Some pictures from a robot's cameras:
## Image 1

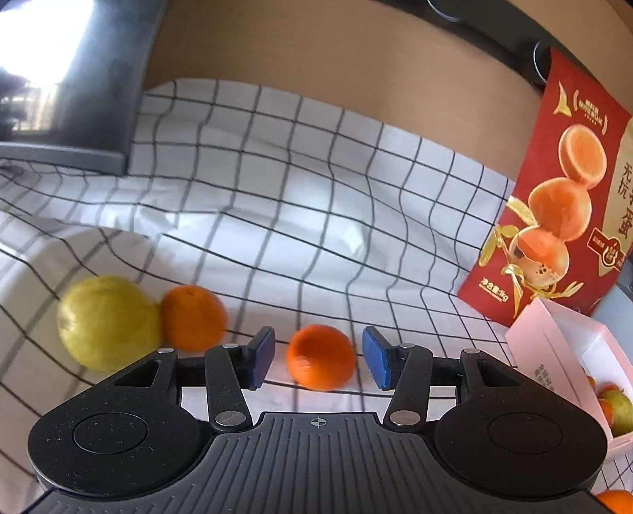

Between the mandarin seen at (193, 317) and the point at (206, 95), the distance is two hundred forty-three millimetres.
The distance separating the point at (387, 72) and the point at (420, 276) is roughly two hundred thirty-four millimetres.
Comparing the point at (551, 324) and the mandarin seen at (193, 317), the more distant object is the point at (551, 324).
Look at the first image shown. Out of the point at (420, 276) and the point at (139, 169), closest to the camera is the point at (139, 169).
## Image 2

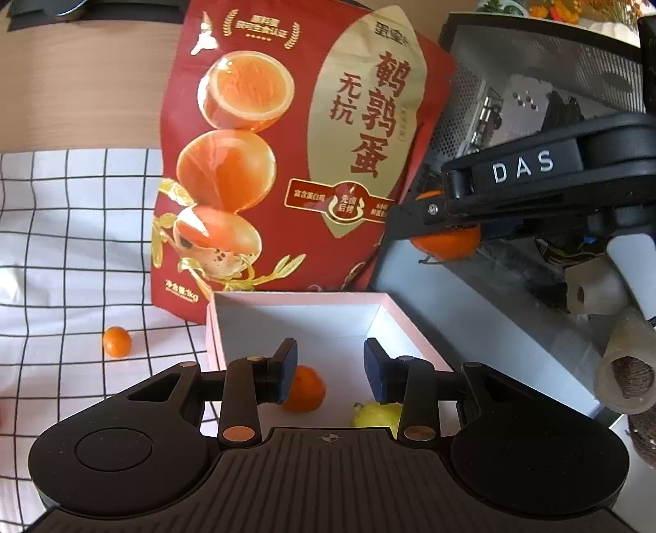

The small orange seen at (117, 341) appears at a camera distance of two hundred twenty-six millimetres.
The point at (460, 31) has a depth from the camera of two hundred fifty-six millimetres.
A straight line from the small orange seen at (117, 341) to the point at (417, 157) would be three hundred fifty-four millimetres long.
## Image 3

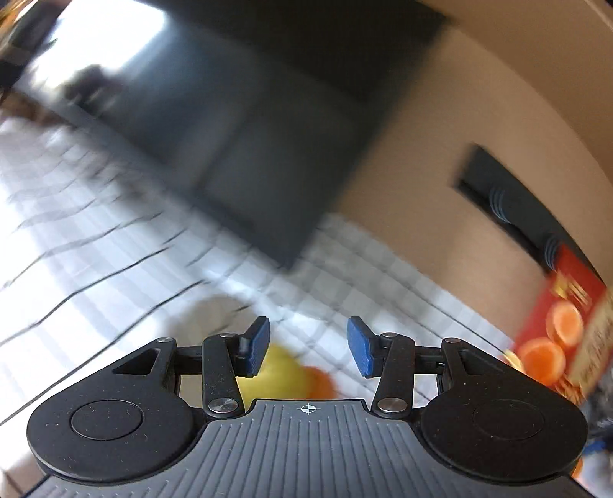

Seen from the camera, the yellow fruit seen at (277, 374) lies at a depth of one hundred ninety-four millimetres.
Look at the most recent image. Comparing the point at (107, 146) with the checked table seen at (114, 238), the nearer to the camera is the checked table seen at (114, 238).
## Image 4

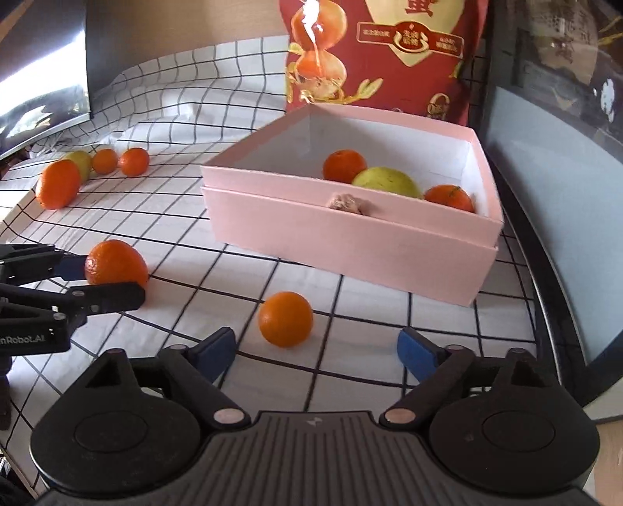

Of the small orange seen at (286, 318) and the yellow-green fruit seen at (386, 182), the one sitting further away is the yellow-green fruit.
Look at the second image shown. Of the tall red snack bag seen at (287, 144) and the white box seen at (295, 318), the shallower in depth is the tall red snack bag.
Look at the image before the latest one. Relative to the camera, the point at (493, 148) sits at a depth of three hundred seventy-eight millimetres.
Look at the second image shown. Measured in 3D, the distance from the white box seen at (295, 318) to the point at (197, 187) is one hundred fifty-nine millimetres.
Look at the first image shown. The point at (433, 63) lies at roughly two hundred sixty-one millimetres from the camera.
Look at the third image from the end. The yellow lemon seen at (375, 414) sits two hundred eighteen millimetres from the camera.
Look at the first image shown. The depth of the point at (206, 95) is two hundred seventy-two millimetres.
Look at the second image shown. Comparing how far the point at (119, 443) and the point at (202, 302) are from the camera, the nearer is the point at (119, 443).
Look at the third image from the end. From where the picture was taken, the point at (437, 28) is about two hundred seventy-two millimetres away.
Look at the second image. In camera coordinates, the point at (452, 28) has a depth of two hundred sixty-three millimetres.
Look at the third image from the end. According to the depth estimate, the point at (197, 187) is two hundred forty-two millimetres from the camera.
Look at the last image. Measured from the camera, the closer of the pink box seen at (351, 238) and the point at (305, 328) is the point at (305, 328).
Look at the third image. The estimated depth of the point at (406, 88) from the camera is two hundred seventy-one millimetres.
